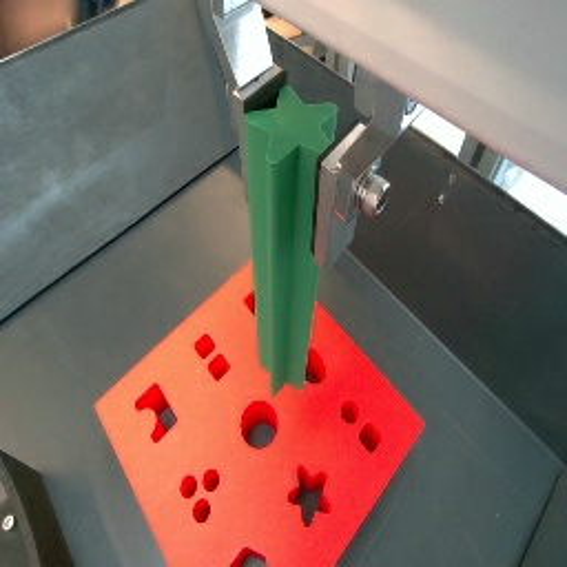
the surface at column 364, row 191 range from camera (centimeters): 10.9
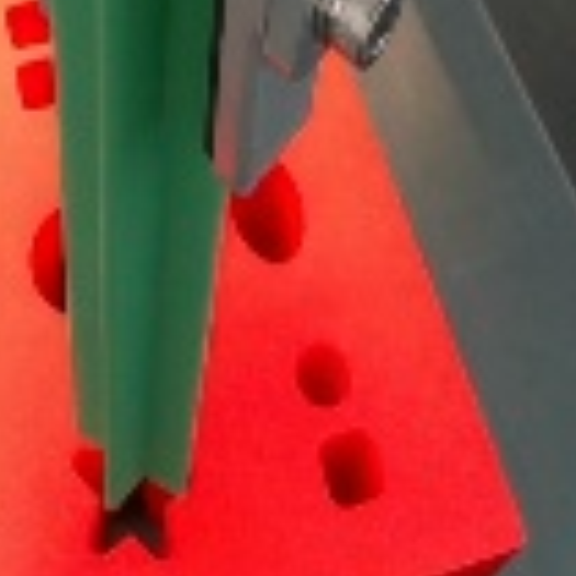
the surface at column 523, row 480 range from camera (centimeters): 34.9
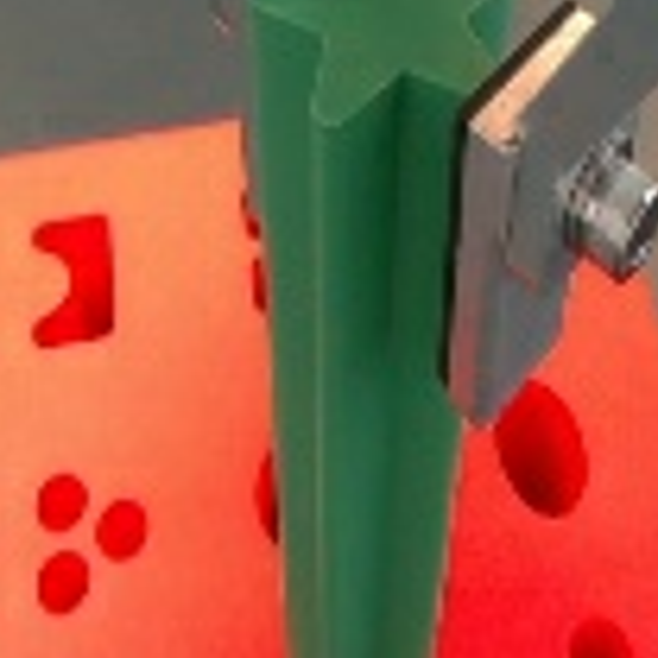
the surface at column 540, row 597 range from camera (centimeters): 27.4
